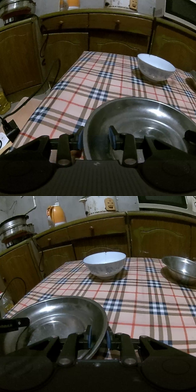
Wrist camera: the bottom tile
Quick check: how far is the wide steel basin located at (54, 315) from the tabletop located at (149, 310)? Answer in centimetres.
It's about 19.1 cm.
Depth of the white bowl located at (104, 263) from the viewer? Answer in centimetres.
Around 27.5 cm.
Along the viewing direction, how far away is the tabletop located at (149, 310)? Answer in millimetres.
It's about 207 mm away.
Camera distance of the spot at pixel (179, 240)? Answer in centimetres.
It's roughly 45.4 cm from the lens.
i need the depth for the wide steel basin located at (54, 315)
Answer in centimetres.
Somewhere near 21.0 cm.
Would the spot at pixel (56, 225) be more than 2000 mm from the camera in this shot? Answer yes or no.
No
